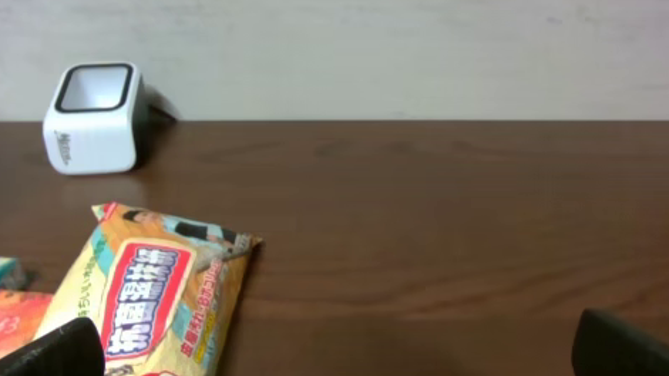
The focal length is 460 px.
### From the camera's view, if a tape measure were pulled out from the white barcode scanner to reach the gripper, which way would it extend, right or left?
Right.

### If the photo were flipped horizontally, which side would the white barcode scanner be on, right or left?
Right.

